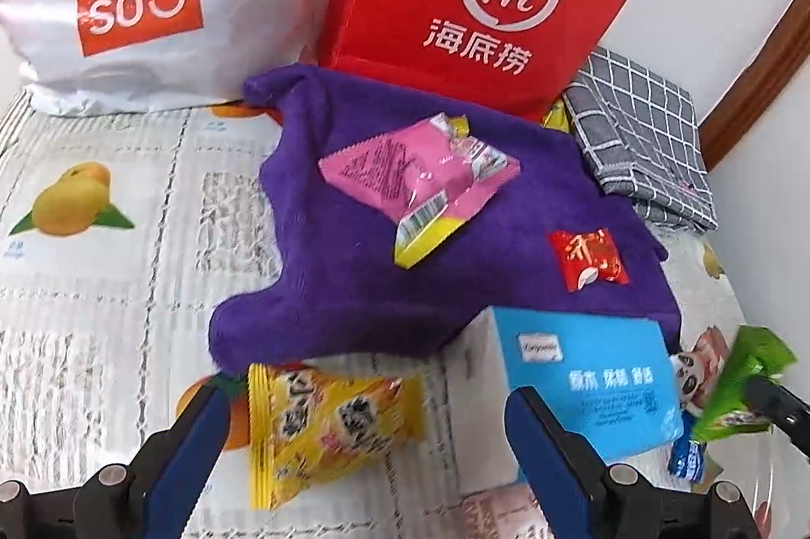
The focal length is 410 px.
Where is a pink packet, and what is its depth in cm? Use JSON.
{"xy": [415, 174], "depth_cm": 22.4}
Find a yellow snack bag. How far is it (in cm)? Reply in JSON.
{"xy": [329, 426], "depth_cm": 15.5}
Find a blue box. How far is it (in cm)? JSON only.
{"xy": [587, 386], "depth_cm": 18.2}
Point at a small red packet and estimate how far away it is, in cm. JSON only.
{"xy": [587, 260], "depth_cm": 29.3}
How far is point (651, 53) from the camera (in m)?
0.407
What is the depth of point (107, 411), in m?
0.162
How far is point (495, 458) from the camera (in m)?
0.172
